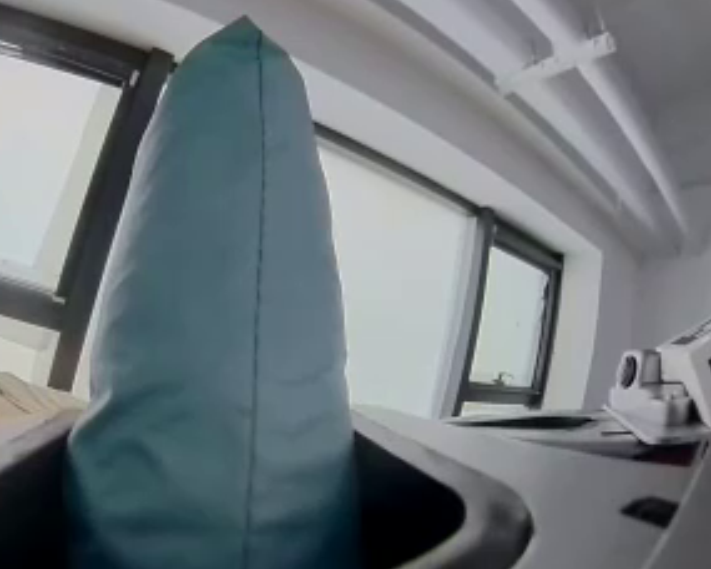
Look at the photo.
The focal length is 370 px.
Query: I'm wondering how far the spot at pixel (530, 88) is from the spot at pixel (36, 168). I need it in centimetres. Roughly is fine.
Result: 173 cm
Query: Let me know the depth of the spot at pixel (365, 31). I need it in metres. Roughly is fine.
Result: 1.16 m
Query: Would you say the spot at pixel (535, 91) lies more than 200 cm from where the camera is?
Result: no
